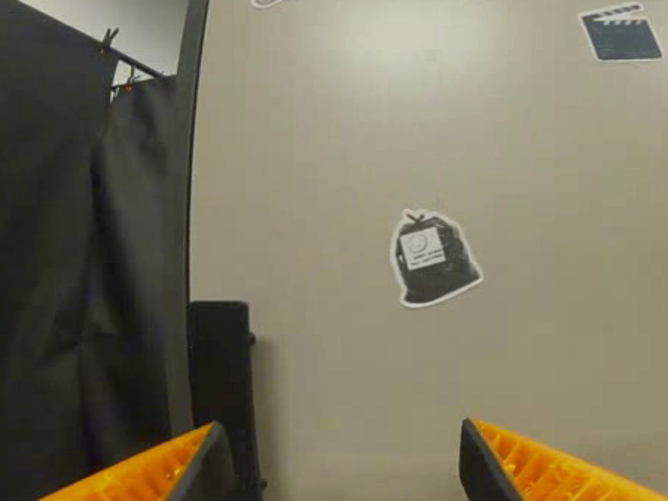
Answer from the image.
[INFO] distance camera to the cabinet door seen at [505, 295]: 22.5 centimetres
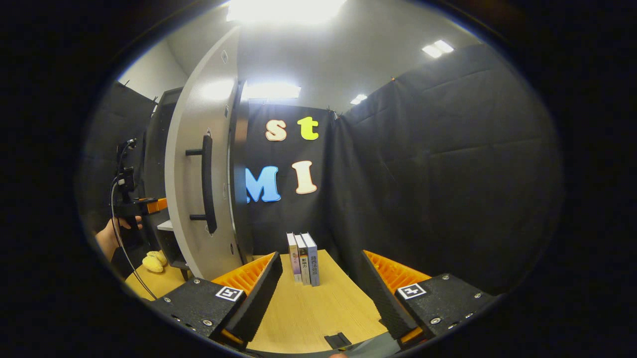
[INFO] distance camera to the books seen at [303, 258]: 53.6 centimetres
